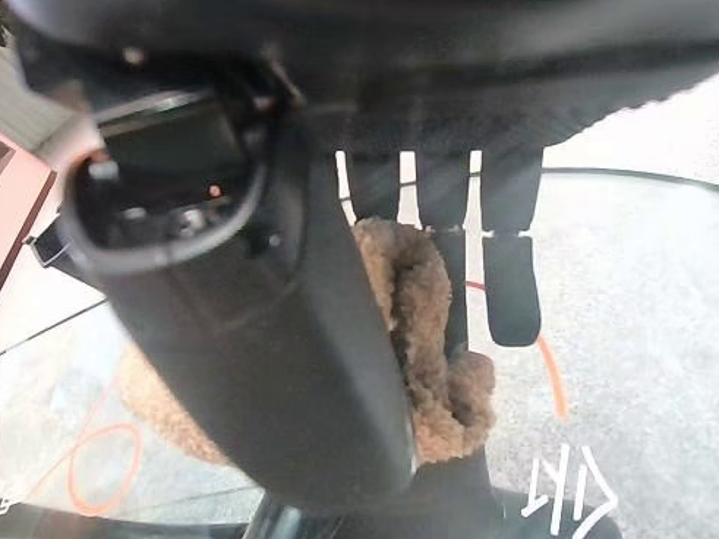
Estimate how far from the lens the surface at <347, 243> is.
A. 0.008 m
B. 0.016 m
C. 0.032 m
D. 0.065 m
D. 0.065 m
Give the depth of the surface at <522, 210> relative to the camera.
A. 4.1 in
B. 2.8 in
A. 4.1 in
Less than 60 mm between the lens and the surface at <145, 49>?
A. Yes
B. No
A. Yes
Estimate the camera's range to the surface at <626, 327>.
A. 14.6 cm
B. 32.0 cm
A. 14.6 cm
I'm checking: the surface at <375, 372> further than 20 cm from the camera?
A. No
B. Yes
A. No
